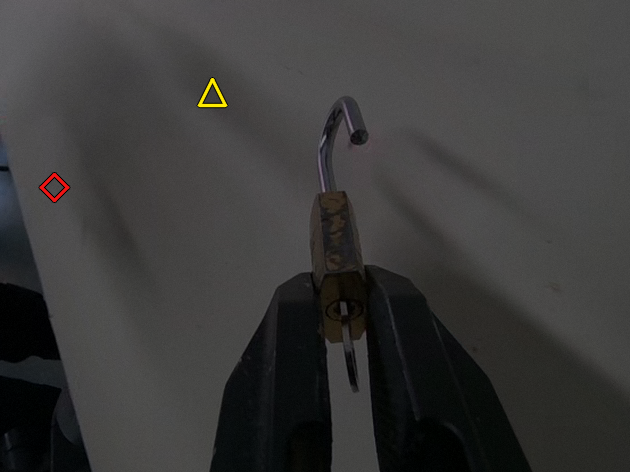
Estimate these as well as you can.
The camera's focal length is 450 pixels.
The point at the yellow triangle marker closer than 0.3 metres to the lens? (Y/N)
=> Y
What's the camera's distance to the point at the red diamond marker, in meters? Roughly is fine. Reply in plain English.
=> It's roughly 0.26 metres from the lens.
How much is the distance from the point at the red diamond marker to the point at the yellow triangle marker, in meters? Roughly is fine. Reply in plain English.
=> Somewhere around 0.13 metres.
